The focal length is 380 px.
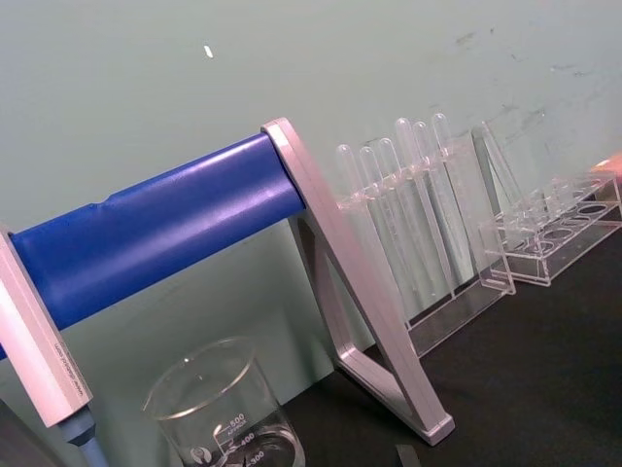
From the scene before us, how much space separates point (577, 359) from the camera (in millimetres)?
360

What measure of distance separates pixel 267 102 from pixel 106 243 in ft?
0.820

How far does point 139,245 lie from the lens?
0.257 meters

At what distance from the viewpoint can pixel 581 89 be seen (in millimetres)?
632

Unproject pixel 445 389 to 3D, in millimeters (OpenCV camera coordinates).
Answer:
(132, 161, 379)

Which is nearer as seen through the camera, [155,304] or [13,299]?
[13,299]

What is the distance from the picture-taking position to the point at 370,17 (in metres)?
0.449

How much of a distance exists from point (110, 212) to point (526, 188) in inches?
23.22

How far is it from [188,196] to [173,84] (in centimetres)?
18.0

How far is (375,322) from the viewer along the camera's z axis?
31.7 cm

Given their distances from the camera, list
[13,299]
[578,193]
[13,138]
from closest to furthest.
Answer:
[13,299] → [13,138] → [578,193]

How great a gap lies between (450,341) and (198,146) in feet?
1.168

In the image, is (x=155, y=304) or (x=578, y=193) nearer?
(x=155, y=304)

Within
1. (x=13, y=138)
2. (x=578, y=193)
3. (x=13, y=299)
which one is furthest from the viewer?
(x=578, y=193)

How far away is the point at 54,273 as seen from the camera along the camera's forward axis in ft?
0.782

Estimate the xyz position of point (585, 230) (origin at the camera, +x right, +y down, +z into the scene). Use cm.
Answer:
(38.7, 0.3, 53.8)

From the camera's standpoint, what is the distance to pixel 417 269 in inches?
19.34

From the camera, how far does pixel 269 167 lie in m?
0.295

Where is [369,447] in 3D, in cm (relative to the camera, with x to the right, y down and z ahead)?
(5.4, 20.7, 35.9)

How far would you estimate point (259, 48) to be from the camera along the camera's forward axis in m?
0.413

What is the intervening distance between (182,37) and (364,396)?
0.419 metres

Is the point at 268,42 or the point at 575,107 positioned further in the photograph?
the point at 575,107

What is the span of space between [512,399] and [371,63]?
1.287 feet
